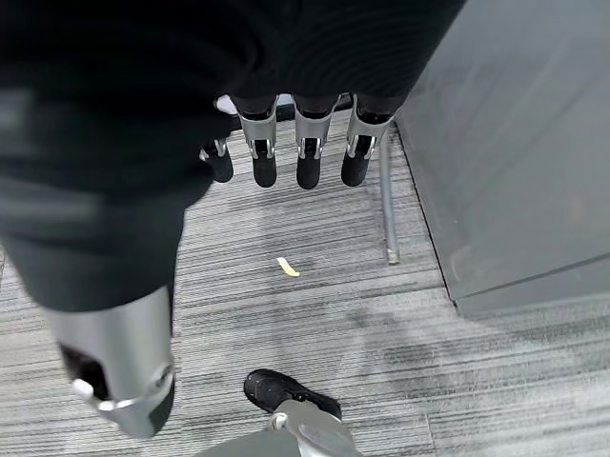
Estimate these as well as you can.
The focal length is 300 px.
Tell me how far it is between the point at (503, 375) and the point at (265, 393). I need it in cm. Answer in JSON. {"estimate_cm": 45.5}
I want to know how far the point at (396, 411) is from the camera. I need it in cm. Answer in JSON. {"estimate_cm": 57.4}
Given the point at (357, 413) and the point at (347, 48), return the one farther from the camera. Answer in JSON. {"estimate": "point at (357, 413)"}
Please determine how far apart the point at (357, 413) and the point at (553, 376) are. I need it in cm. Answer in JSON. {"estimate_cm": 37.6}
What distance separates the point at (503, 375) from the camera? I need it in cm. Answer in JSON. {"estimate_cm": 57.2}
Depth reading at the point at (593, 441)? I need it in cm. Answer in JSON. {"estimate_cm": 52.5}
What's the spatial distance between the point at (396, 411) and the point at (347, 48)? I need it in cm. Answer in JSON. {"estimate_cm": 65.4}
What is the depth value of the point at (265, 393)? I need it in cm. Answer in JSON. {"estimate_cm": 54.7}
